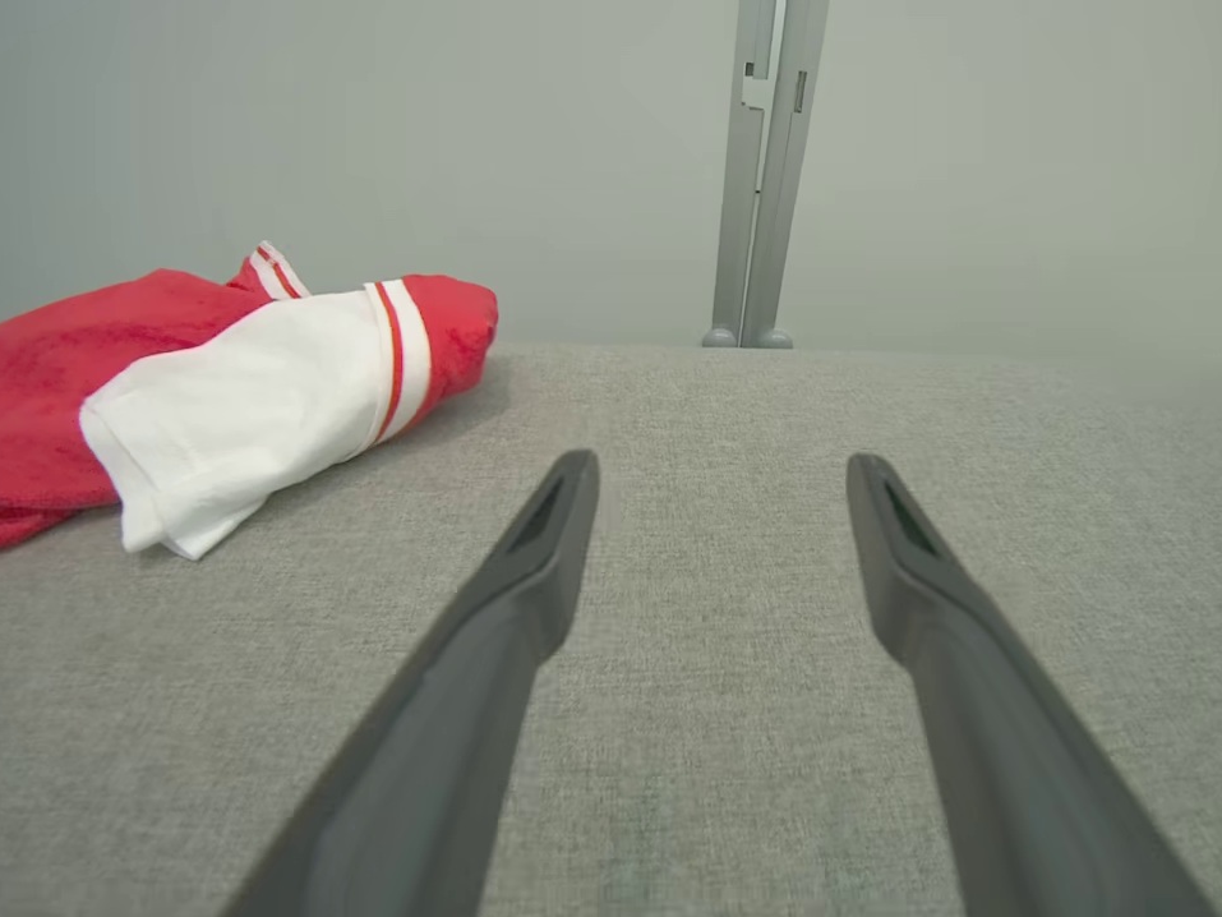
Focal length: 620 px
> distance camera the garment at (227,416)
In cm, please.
23.4 centimeters
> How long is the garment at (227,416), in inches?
6.2 inches
